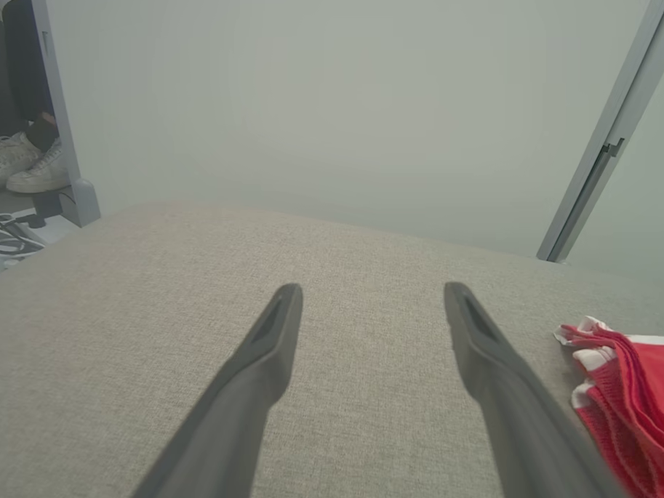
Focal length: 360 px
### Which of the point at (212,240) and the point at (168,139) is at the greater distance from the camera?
the point at (168,139)

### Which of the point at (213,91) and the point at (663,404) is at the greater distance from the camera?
the point at (213,91)

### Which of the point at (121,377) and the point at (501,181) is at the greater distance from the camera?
the point at (501,181)

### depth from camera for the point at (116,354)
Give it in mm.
about 241 millimetres

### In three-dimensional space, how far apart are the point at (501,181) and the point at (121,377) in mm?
about 627 millimetres

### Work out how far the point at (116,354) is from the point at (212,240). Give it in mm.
about 157 millimetres

